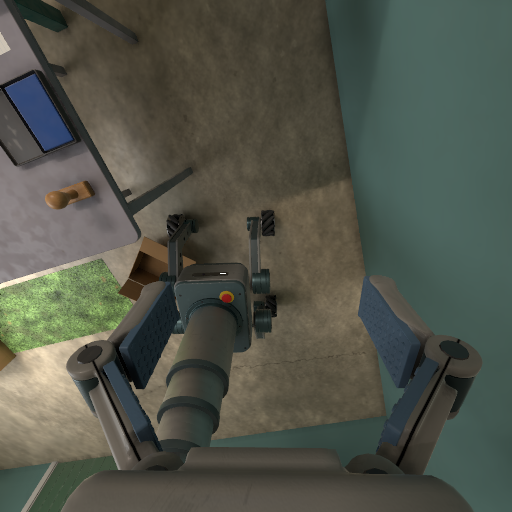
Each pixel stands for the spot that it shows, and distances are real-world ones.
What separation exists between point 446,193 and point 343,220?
0.669 meters

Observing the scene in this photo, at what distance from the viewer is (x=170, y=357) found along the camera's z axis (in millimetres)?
1556

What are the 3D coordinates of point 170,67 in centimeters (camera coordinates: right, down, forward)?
(-29.4, -64.8, 87.9)

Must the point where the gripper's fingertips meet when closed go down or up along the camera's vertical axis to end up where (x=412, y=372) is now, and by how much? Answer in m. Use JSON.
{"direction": "down", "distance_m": 0.024}

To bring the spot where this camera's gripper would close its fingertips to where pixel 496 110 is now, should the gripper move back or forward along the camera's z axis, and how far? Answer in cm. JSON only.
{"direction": "forward", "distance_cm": 17.3}

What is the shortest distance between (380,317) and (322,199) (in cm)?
102.4

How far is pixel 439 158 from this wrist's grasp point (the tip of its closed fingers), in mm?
474

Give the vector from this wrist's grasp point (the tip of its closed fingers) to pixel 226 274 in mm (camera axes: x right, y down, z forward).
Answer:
(-102, 39, 705)

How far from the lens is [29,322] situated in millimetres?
1459

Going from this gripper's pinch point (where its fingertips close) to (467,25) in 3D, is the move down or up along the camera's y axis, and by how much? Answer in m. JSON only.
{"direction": "up", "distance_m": 0.306}

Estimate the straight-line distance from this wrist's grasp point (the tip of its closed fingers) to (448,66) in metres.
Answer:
0.458

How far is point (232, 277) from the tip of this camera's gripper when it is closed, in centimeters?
69.5

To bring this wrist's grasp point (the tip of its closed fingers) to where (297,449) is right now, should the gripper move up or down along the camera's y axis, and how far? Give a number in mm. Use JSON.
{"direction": "down", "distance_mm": 19}

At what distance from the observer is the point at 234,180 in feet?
3.443

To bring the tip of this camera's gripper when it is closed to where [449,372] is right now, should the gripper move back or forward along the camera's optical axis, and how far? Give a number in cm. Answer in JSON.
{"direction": "back", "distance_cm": 5.6}

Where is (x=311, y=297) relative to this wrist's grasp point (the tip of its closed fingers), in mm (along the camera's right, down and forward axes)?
(279, 191, 1175)

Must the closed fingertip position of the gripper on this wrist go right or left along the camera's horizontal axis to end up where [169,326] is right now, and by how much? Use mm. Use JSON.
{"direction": "left", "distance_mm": 49}

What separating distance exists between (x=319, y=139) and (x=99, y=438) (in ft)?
8.577

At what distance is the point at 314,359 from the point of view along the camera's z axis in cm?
151.9

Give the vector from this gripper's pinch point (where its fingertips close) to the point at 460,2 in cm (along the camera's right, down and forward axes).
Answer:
(24.8, -33.6, 18.2)
